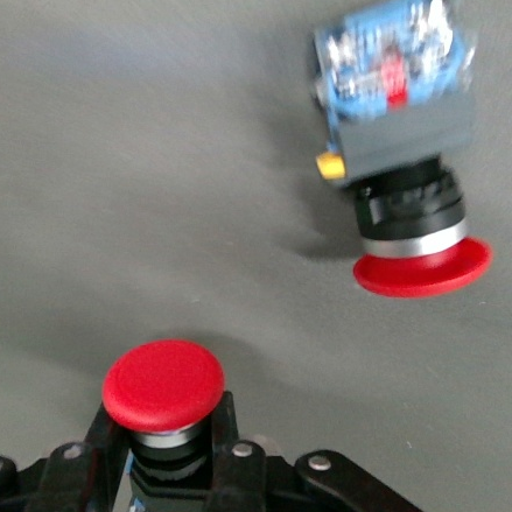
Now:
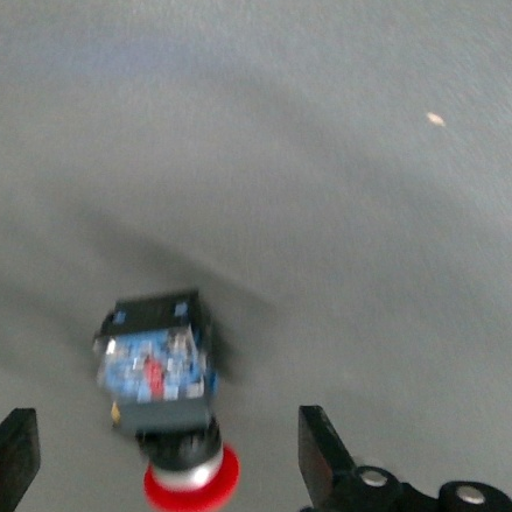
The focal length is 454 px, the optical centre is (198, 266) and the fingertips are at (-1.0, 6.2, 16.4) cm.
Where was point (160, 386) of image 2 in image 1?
[402, 91]
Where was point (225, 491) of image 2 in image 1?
[468, 270]
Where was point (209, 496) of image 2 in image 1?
[447, 272]
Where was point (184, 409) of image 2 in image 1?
[435, 125]
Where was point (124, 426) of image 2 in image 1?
[346, 176]
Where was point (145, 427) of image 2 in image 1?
[375, 166]
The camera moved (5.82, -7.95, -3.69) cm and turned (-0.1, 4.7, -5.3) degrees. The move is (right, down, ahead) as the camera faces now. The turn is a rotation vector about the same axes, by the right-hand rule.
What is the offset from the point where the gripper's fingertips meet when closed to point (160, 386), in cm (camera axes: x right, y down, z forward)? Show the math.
Same point in image 1: (402, 91)
Lens distortion: small
With the camera's turn undone = (402, 91) rotated by (0.1, -4.7, 5.3) degrees = (373, 113)
Disparity in y = 113 - 386 = -273 px
Pixels from centre = 113 - 266 = -153 px
Depth = (focal length * move down - pixels from centre * move ahead) / disparity = (454 * (-7.95) - (-153) * (-3.69)) / (-273) = (-3609.3 - 564.57) / (-273) = -4173.87 / (-273) = 15.3 cm
Right of the camera = (x - centre x) * depth / focal length = (160 - 198) * 15.3 / 454 = -1.3 cm
Down from the camera = (y - centre y) * depth / focal length = (386 - 266) * 15.3 / 454 = 4.0 cm
Offset = (right, down, depth) - fingertips = (-1.3, 4.0, 15.3) - (-1.0, 6.2, 16.4) = (-0.3, -2.2, -1.1) cm
Would the fingertips close on that exact spot? no
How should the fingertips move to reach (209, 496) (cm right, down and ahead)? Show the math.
Same point in image 1: (447, 272)
Lens distortion: small
With the camera's turn undone = (447, 272) rotated by (0.1, -4.7, 5.3) degrees = (399, 291)
Disparity in y = 291 - 496 = -205 px
Pixels from centre = 291 - 266 = 25 px
Depth = (focal length * move down - pixels from centre * move ahead) / disparity = (454 * (-7.95) - 25 * (-3.69)) / (-205) = (-3609.3 - (-92.25)) / (-205) = -3517.05 / (-205) = 17.2 cm
Right of the camera = (x - centre x) * depth / focal length = (209 - 198) * 17.2 / 454 = 0.4 cm
Down from the camera = (y - centre y) * depth / focal length = (496 - 266) * 17.2 / 454 = 8.7 cm
Offset = (right, down, depth) - fingertips = (0.4, 8.7, 17.2) - (-1.0, 6.2, 16.4) = (1.4, 2.5, 0.8) cm
Would the fingertips close on that exact spot? no
